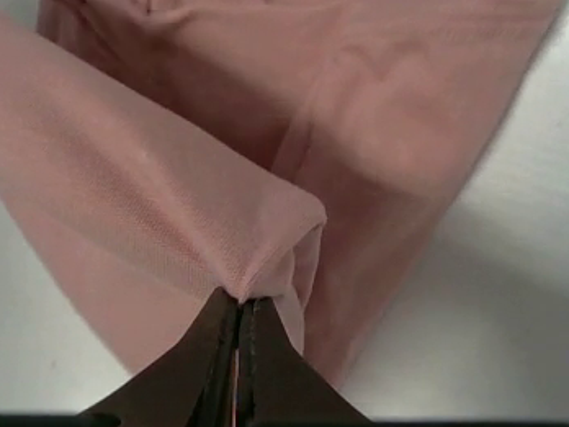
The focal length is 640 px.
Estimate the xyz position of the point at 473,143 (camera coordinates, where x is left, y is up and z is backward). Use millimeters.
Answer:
(-64, 24, -221)

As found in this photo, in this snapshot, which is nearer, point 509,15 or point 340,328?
point 509,15

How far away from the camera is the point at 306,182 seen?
0.845 ft

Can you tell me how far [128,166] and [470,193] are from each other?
12.5cm

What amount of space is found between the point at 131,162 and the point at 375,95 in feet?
0.350

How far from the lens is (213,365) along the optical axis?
0.093m

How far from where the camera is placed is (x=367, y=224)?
0.804ft

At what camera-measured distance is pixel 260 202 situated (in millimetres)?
157

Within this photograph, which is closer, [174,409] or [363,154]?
[174,409]

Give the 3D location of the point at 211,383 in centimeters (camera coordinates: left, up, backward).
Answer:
(1.0, -2.3, -8.8)

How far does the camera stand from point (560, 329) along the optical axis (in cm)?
22.0

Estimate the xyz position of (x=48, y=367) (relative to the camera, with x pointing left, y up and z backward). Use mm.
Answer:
(153, -99, -407)

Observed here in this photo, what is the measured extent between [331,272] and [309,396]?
0.175m

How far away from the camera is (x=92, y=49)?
0.312m

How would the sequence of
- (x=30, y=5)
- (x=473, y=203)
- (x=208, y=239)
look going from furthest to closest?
(x=30, y=5)
(x=473, y=203)
(x=208, y=239)

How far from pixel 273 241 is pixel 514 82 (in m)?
0.115

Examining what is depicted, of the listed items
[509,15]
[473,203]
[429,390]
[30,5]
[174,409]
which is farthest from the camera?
[30,5]

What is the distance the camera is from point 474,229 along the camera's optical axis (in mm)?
230

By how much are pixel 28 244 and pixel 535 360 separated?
0.297 metres

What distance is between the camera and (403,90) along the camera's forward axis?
227 mm

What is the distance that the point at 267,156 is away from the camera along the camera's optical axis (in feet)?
0.880

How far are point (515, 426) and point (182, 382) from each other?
6.1 cm

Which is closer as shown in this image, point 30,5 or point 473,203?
point 473,203
